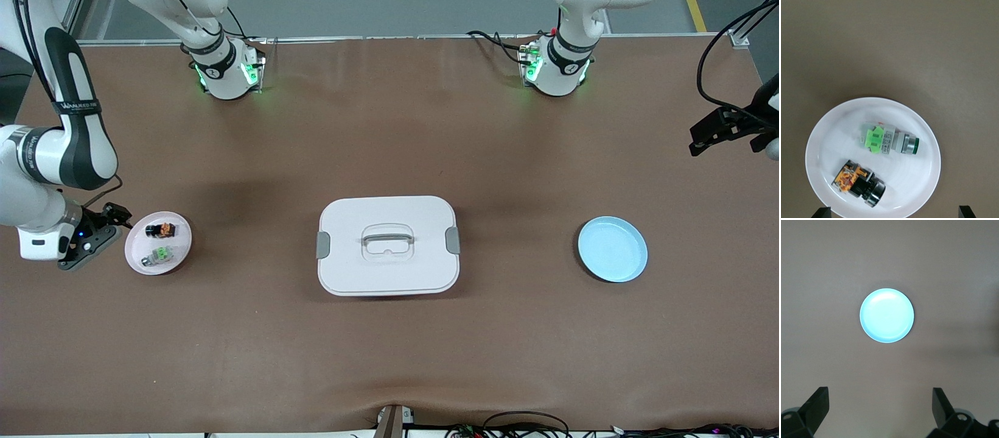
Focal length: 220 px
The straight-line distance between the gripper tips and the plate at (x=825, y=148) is 177 mm.
